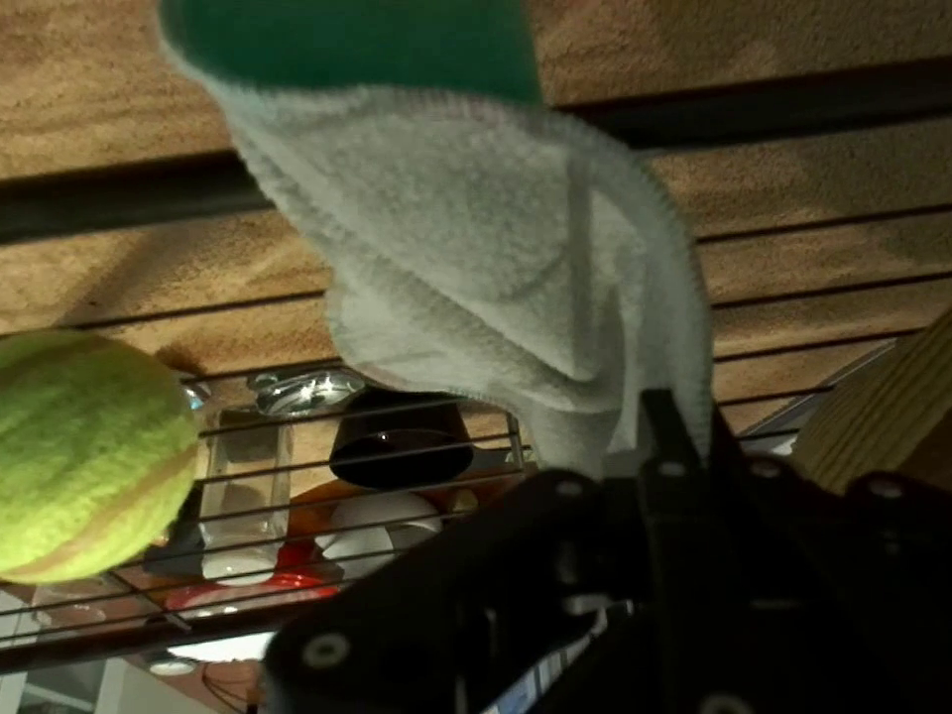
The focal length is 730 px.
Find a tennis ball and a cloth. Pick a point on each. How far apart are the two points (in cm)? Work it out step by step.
Tennis ball: at (48, 444), depth ≈ 16.2 cm
Cloth: at (489, 219), depth ≈ 15.3 cm
Gap in the image plane ≈ 11.0 cm
Depth gap = 16.2 − 15.3 = 0.9 cm
Straight-line distance = √(gap in the image plane² + depth gap²) = √(11.0² + 0.9²) = 11.0 cm
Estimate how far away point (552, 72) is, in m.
0.30
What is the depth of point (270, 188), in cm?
15.6
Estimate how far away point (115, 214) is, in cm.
16.3
